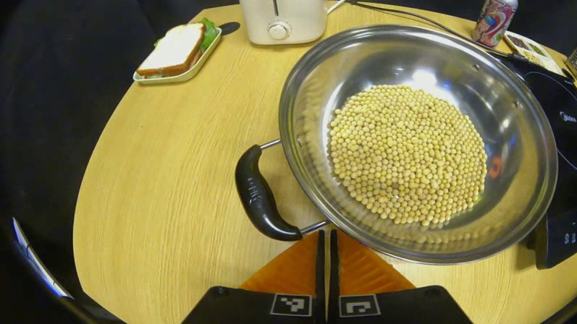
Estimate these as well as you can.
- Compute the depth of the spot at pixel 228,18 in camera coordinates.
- ~0.392 m
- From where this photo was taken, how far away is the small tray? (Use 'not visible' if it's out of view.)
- ~0.292 m
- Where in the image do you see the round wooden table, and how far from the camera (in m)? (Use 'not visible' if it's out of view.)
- 162,162, 0.247 m
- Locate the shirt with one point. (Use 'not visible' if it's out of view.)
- not visible
